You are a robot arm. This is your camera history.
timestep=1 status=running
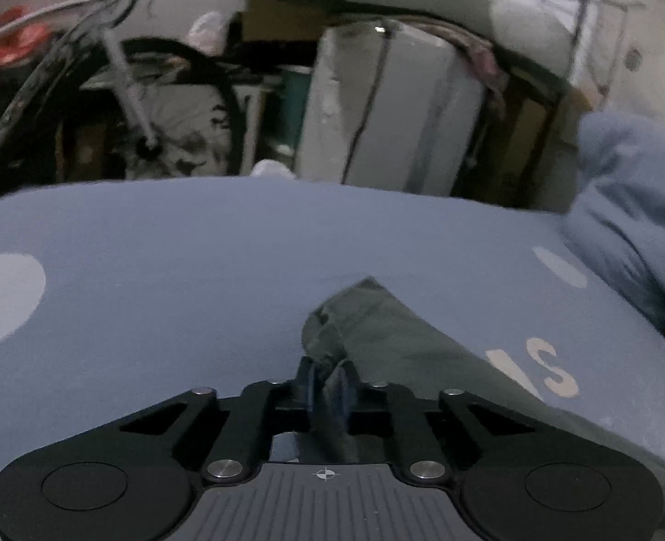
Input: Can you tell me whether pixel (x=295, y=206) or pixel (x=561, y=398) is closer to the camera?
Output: pixel (x=561, y=398)
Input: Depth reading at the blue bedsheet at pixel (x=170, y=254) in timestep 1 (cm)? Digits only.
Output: 23
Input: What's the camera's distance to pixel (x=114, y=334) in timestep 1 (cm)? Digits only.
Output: 16
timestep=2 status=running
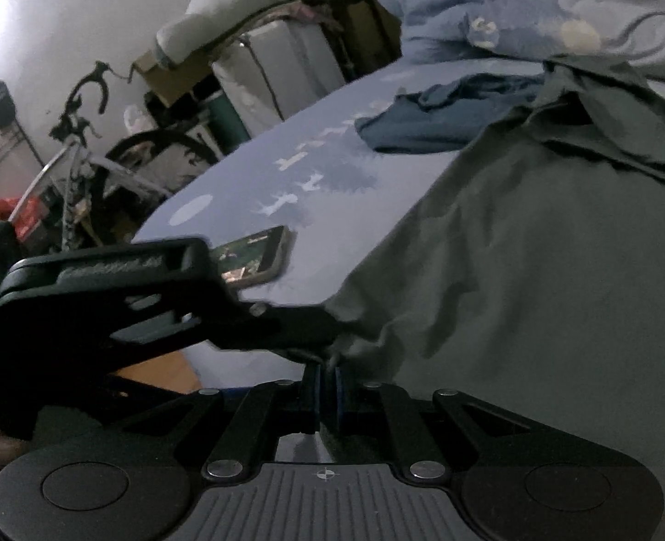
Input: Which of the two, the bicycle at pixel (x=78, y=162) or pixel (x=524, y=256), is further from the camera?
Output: bicycle at pixel (x=78, y=162)
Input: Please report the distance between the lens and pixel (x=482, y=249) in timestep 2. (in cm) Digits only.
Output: 21
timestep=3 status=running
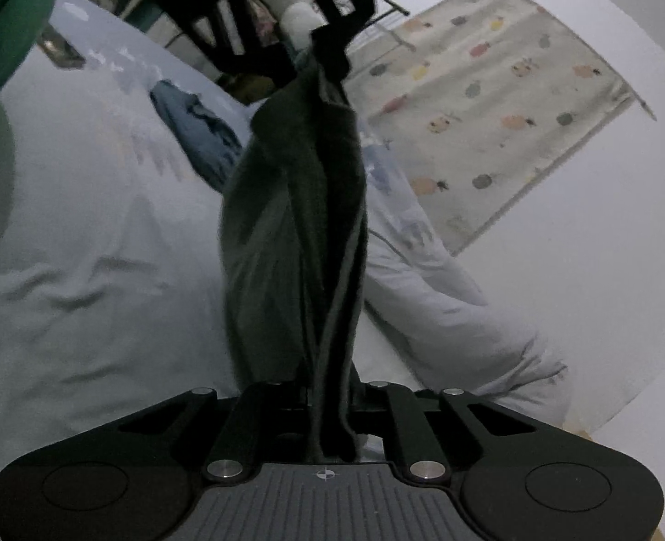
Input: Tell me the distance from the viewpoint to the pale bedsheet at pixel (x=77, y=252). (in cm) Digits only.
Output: 22
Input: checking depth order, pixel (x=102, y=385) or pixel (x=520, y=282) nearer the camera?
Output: pixel (x=102, y=385)
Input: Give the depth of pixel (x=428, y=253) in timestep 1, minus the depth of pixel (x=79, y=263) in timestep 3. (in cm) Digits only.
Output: 11
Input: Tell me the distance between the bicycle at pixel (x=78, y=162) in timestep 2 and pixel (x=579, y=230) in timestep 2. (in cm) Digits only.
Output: 147
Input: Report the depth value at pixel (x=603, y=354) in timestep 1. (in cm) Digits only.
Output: 26
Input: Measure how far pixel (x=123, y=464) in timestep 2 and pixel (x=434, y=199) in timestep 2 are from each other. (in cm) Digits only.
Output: 25
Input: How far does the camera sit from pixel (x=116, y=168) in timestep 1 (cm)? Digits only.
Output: 85
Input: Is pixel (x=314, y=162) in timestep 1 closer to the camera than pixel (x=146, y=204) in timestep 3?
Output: no
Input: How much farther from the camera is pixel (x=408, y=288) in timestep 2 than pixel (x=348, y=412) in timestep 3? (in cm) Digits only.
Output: 11
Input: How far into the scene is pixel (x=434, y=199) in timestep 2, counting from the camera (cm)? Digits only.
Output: 26
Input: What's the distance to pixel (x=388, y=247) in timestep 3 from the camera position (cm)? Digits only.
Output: 86
